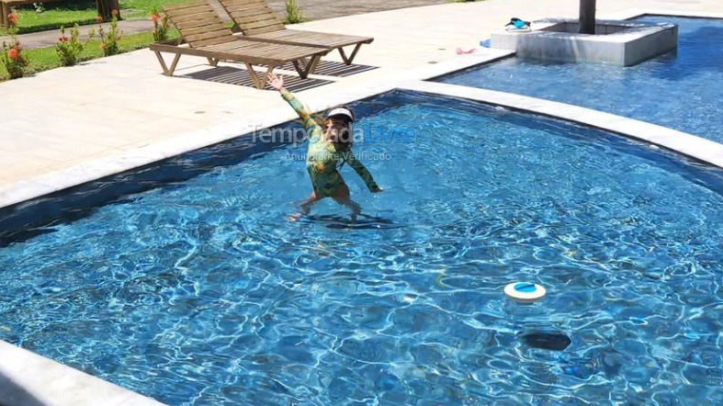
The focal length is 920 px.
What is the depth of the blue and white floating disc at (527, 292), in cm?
545.7
